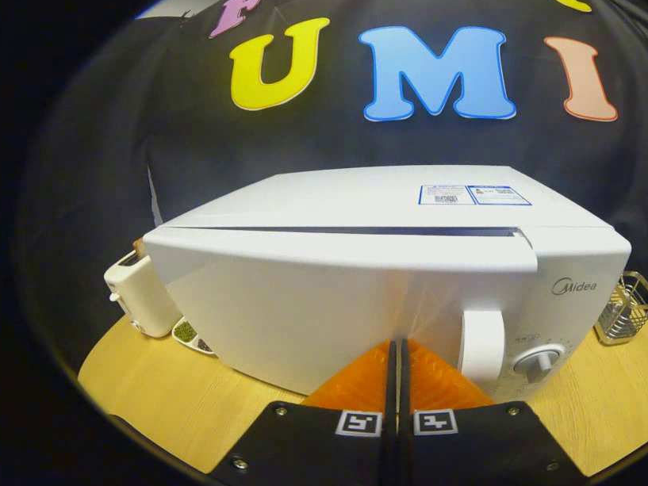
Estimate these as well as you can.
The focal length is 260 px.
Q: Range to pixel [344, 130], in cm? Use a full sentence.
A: The camera is separated from pixel [344, 130] by 55.0 centimeters.
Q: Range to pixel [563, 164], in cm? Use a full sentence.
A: The camera is separated from pixel [563, 164] by 35.5 centimeters.
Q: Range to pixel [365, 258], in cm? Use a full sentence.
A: The camera is separated from pixel [365, 258] by 11.6 centimeters.
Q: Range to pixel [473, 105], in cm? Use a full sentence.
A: The camera is separated from pixel [473, 105] by 40.6 centimeters.
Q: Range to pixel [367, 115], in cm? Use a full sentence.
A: The camera is separated from pixel [367, 115] by 51.5 centimeters.
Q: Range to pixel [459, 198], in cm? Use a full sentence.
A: The camera is separated from pixel [459, 198] by 16.3 centimeters.
